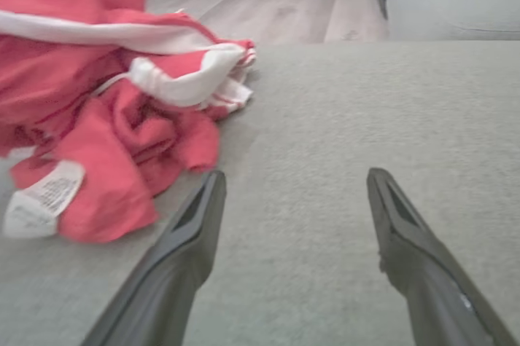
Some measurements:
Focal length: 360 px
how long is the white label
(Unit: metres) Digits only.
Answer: 0.044
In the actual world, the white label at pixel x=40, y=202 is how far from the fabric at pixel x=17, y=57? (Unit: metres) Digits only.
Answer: 0.080
